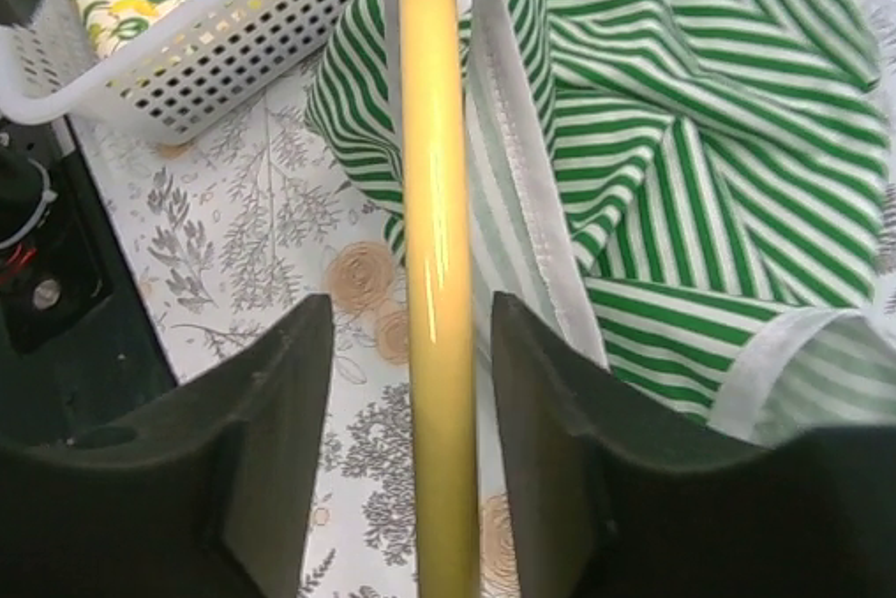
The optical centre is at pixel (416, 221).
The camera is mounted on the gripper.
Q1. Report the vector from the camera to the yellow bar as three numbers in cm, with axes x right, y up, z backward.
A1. 0.4, -0.5, -12.5

